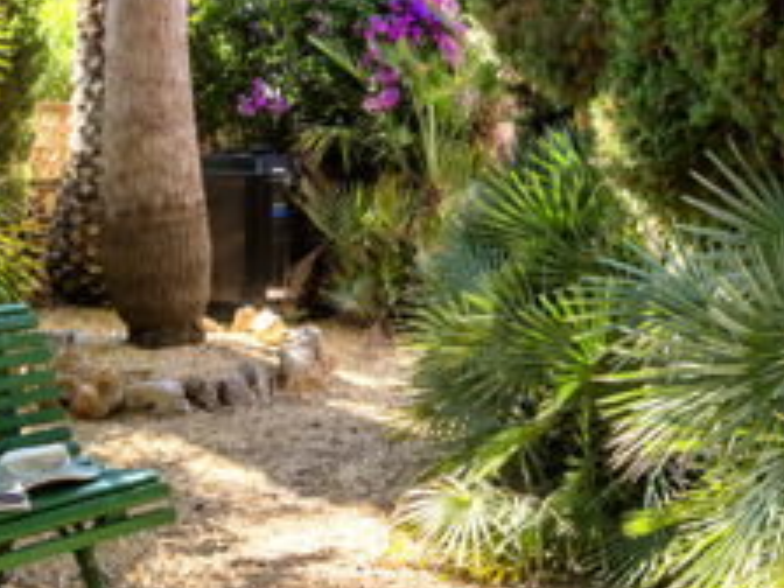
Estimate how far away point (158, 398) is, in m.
6.84
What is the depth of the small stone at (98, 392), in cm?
676.0
